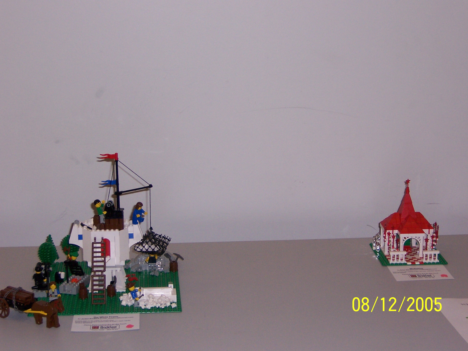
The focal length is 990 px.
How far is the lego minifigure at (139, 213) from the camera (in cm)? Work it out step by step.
Edges: (141, 202), (133, 224)
True size ≈ 4.1 cm
Apparent size = √((141 - 133)² + (224 - 202)²) = 23 px
Distance = focal length × true size / apparent size = 990 × 4.1 / 23 = 176.5 cm
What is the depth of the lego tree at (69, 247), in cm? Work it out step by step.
Edges: (65, 236), (75, 259)
True size ≈ 4.8 cm
Apparent size = √((75 - 65)² + (259 - 236)²) = 25 px
Distance = focal length × true size / apparent size = 990 × 4.8 / 25 = 190.1 cm
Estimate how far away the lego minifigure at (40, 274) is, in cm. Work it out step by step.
Edges: (39, 262), (39, 290)
True size ≈ 4.9 cm
Apparent size = 290 - 262 = 28 px
Distance = focal length × true size / apparent size = 990 × 4.9 / 28 = 173.2 cm
